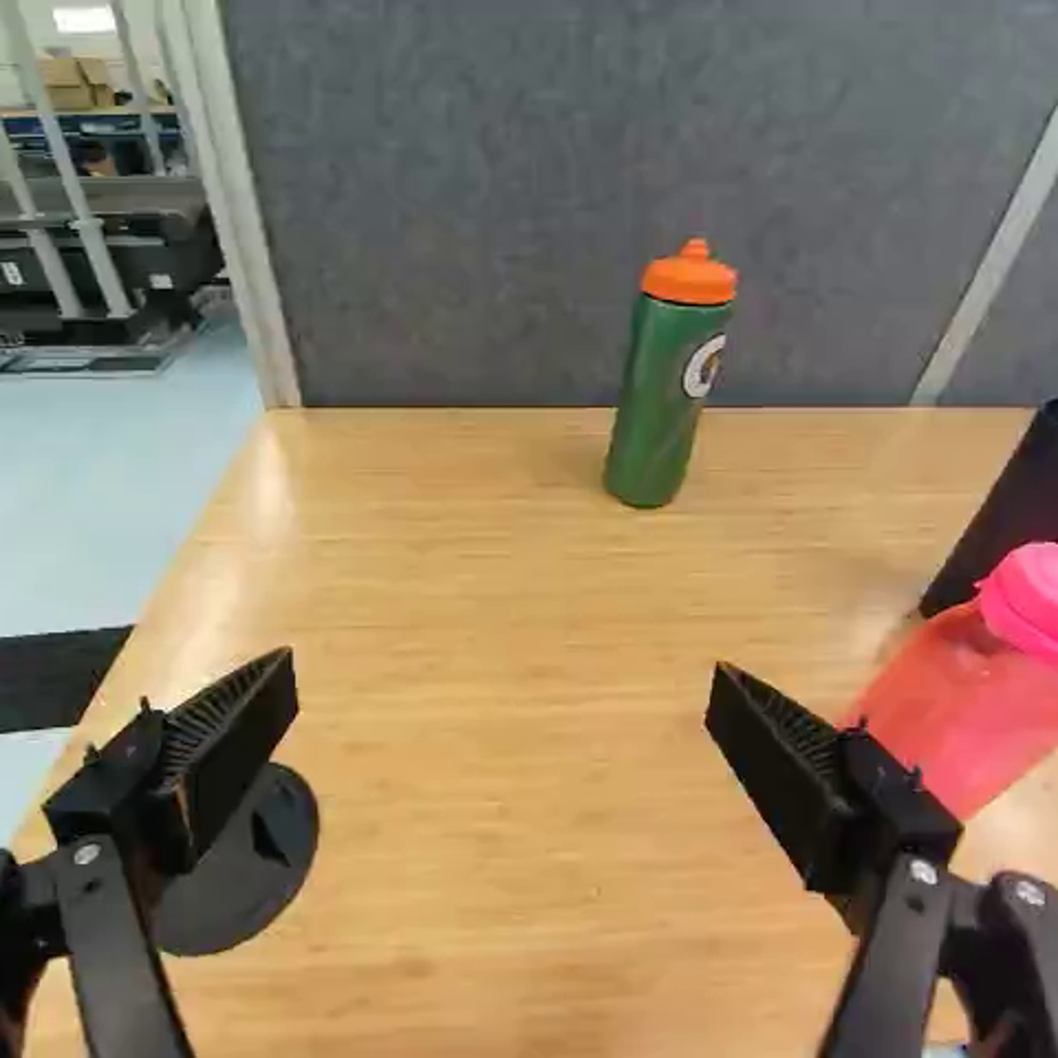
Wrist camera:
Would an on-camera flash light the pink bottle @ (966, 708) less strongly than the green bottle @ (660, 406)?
no
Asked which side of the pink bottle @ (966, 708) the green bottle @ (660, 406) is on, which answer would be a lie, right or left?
right
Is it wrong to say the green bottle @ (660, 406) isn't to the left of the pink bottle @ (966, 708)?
yes
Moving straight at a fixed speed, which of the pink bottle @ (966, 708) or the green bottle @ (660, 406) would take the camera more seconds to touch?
the green bottle
